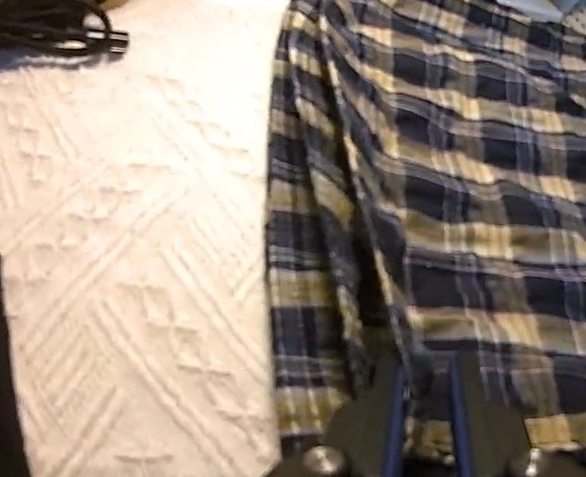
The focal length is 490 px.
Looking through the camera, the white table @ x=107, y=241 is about 6.8 inches away.
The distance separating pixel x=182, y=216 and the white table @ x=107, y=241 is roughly 1.2 inches.
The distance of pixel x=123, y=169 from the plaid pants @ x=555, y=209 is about 7.7 inches.
